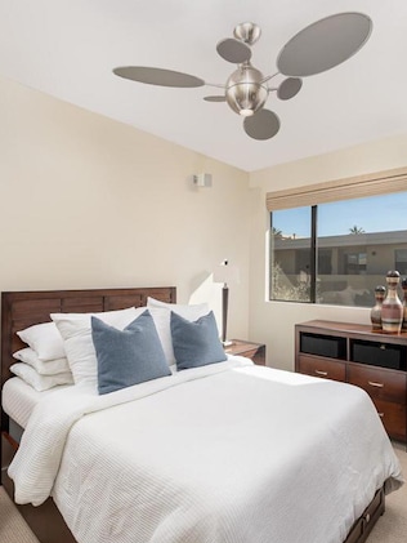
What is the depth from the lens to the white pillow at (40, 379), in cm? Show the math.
Opposite edges: (9, 369), (72, 383)
Physical span across the line of sight: about 39.0 cm
Span in pixels = sqrt((72 - 9)^2 + (383 - 369)^2) = 65 px
Focal length: about 340 px
Distance = focal length * physical span / span in pixels = 340 * 39.0 / 65 = 204.0 cm
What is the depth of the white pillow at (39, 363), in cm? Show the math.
Opposite edges: (12, 355), (70, 370)
Physical span across the line of sight: about 36.0 cm
Span in pixels = sqrt((70 - 12)^2 + (370 - 355)^2) = 60 px
Distance = focal length * physical span / span in pixels = 340 * 36.0 / 60 = 204.0 cm
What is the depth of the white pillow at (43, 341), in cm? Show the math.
Opposite edges: (35, 324), (49, 360)
Physical span across the line of sight: about 23.8 cm
Span in pixels = sqrt((49 - 35)^2 + (360 - 324)^2) = 39 px
Distance = focal length * physical span / span in pixels = 340 * 23.8 / 39 = 207.5 cm
